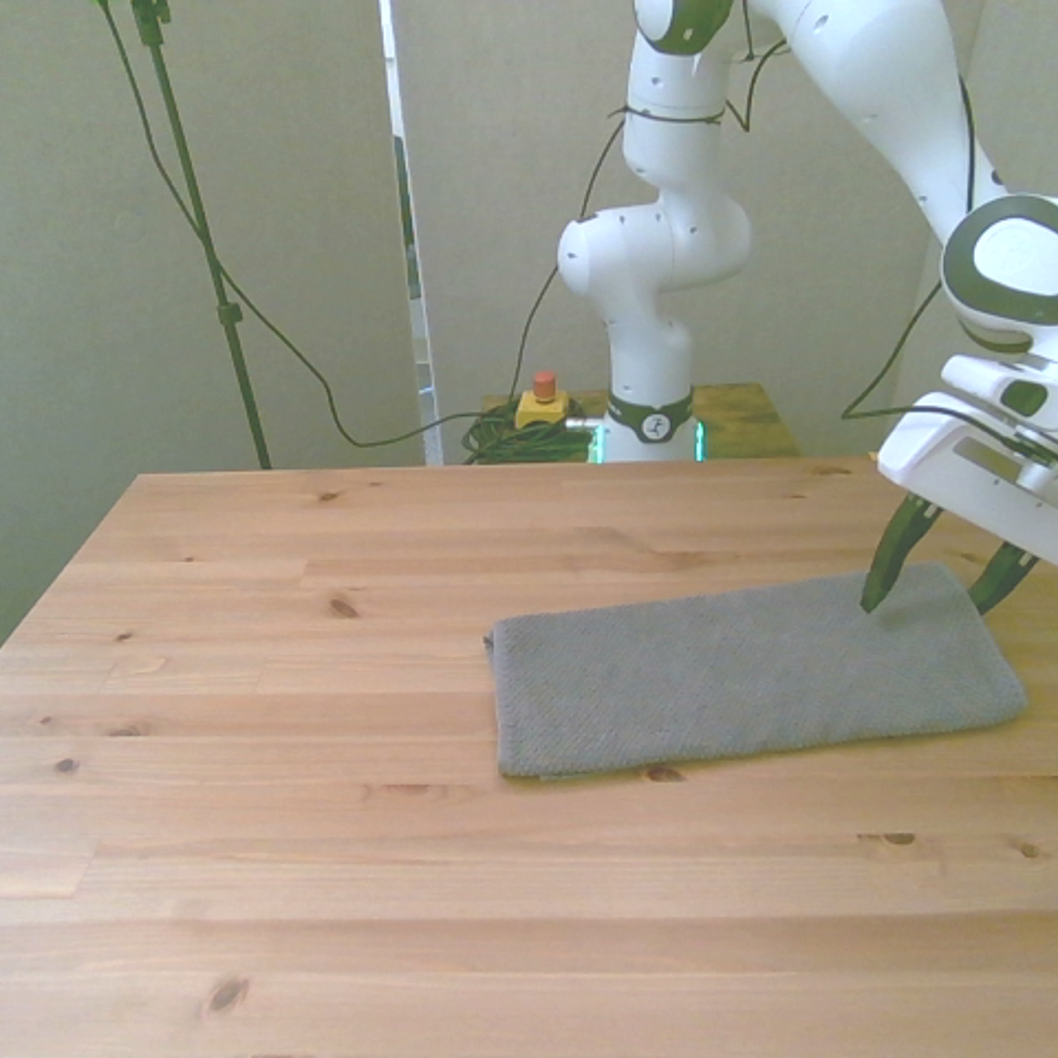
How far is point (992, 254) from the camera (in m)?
0.613
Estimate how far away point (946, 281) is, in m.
0.644
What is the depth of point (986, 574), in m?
0.693
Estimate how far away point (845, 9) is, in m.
0.661
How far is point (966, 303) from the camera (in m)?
0.636
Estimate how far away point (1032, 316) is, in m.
0.608
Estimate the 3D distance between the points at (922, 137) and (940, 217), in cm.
6.7
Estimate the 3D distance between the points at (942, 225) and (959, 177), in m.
0.040
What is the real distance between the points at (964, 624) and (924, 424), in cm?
18.3
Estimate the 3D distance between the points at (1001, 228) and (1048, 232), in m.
0.030
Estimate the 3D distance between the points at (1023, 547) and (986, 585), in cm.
4.1
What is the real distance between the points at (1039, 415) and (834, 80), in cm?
31.6
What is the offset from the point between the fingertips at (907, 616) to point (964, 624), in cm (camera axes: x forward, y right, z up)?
-0.4, 4.4, -0.7
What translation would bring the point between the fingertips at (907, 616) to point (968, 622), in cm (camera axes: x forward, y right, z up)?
-0.5, 4.7, -0.5
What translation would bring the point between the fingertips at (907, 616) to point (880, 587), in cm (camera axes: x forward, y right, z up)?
-2.7, -3.3, 2.5
